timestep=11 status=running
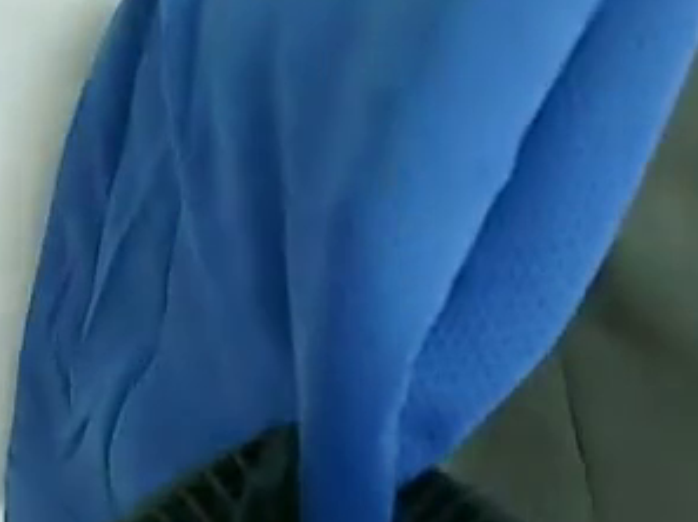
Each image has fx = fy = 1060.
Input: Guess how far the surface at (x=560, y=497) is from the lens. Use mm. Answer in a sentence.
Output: By my estimate, the surface at (x=560, y=497) is 220 mm from the camera.
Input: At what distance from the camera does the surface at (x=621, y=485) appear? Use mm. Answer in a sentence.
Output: The range from the camera to the surface at (x=621, y=485) is 220 mm.
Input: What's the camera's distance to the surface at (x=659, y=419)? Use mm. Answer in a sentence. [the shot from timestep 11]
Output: The surface at (x=659, y=419) appears at a camera distance of 219 mm.
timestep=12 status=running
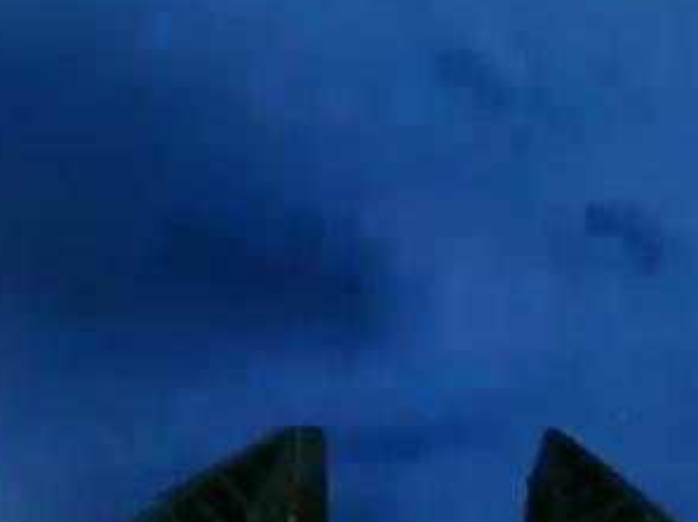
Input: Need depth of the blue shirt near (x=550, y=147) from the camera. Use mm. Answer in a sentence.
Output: The camera's distance to the blue shirt near (x=550, y=147) comes out to 186 mm.
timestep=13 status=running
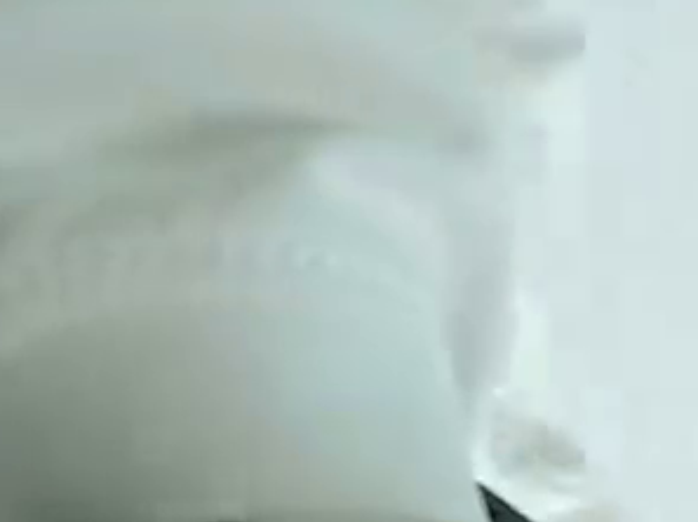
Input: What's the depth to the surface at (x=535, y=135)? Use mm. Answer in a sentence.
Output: The distance between the lens and the surface at (x=535, y=135) is 142 mm.
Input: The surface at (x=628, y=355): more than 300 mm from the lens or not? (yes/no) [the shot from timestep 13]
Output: No.
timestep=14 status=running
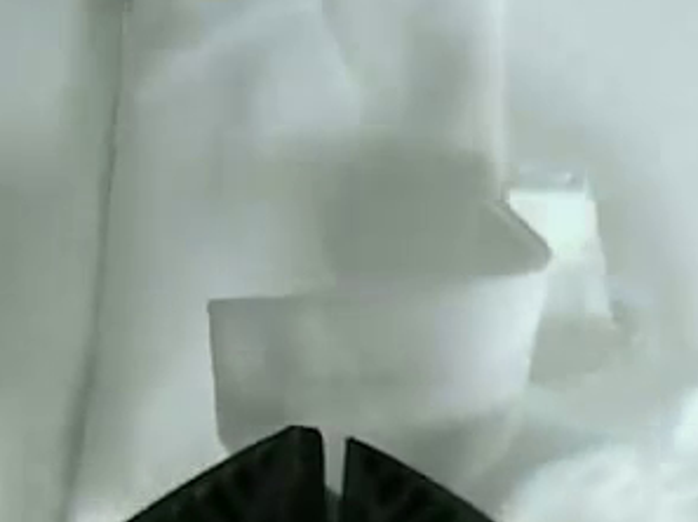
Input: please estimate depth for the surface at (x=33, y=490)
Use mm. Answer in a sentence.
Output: By my estimate, the surface at (x=33, y=490) is 196 mm from the camera.
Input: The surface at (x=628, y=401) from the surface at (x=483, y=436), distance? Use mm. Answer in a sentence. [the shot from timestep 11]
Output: The straight-line distance between the surface at (x=628, y=401) and the surface at (x=483, y=436) is 31 mm.
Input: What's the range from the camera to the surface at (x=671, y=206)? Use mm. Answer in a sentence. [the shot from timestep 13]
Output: The z-distance from the camera to the surface at (x=671, y=206) is 146 mm.
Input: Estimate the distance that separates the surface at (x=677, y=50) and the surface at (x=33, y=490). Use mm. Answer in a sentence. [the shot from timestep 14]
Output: In the real scene, the surface at (x=677, y=50) and the surface at (x=33, y=490) are separated by 147 mm, point to point.
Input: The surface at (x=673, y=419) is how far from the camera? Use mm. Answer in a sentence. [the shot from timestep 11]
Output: Along the camera's viewing axis, the surface at (x=673, y=419) is 219 mm out.
